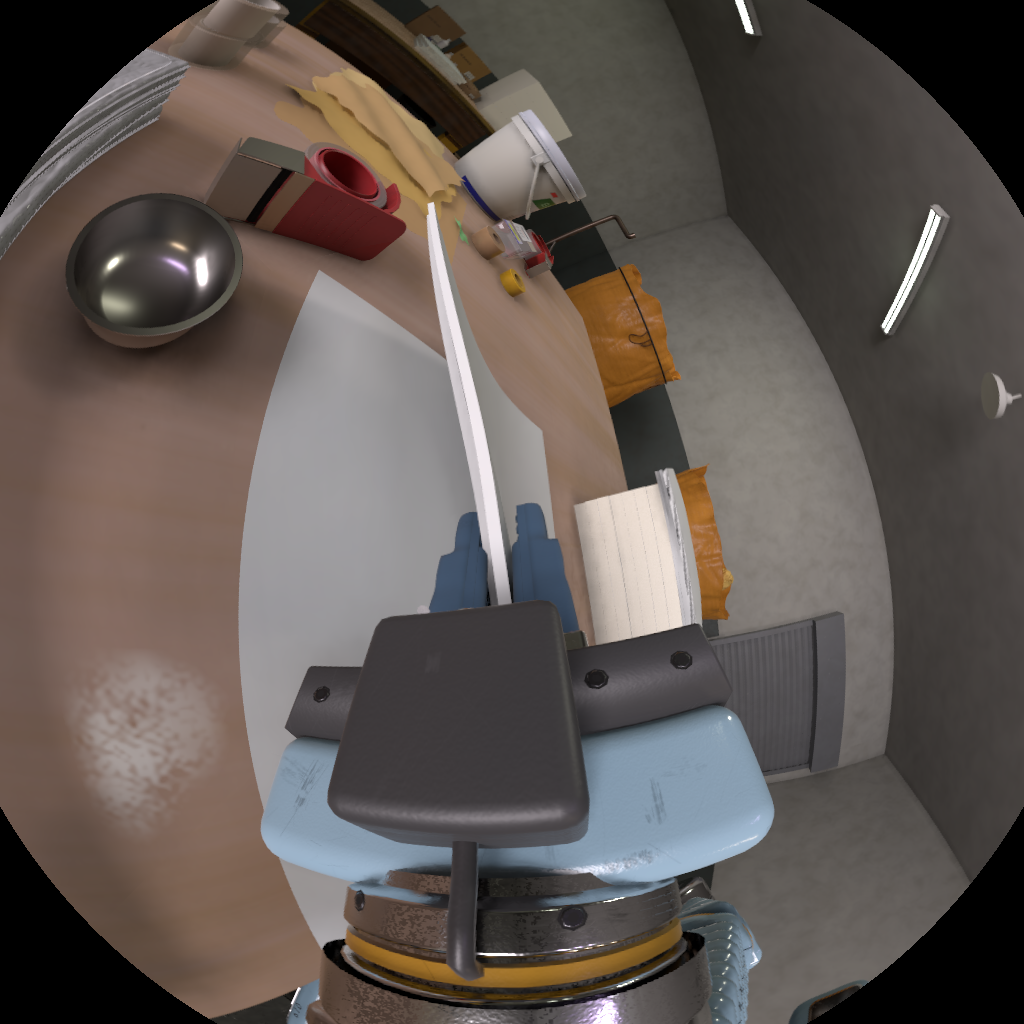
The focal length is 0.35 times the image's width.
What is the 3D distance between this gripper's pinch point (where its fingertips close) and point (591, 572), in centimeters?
45.6

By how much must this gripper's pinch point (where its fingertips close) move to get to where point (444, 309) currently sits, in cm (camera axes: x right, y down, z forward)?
(-3.2, -11.4, 0.3)

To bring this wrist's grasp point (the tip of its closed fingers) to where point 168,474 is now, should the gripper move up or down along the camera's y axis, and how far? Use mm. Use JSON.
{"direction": "up", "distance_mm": 29}

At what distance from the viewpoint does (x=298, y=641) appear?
16.8 centimetres

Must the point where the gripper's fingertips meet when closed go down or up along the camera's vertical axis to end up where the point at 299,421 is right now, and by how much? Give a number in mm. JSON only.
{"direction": "up", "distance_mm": 69}

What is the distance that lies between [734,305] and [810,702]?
4.456m

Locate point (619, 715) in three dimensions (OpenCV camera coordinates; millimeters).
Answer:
(19, 36, 55)

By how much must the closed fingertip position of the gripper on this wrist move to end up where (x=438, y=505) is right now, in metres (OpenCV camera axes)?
(-0.061, -0.016, 0.147)

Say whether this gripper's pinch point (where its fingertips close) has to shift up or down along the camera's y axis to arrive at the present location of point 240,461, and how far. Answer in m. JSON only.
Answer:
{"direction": "up", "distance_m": 0.038}

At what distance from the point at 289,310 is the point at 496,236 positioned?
1.666 feet

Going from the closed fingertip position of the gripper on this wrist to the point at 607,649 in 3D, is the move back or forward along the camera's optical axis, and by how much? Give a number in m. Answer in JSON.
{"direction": "back", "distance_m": 0.090}

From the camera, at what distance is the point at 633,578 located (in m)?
0.547

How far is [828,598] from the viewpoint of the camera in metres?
2.412

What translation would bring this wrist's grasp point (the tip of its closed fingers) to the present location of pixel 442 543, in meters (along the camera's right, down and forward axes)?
(-0.056, 0.017, 0.140)

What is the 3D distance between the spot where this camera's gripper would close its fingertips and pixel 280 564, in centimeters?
13.0

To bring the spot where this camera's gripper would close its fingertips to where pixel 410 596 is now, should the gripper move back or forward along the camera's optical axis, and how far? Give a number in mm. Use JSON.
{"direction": "forward", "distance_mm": 95}

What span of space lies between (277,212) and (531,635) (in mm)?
323

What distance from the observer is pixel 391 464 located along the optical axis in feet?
0.871

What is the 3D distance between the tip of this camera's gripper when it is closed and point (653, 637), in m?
0.097

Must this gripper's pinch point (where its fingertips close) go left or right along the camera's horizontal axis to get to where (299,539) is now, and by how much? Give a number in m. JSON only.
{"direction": "left", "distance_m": 0.123}
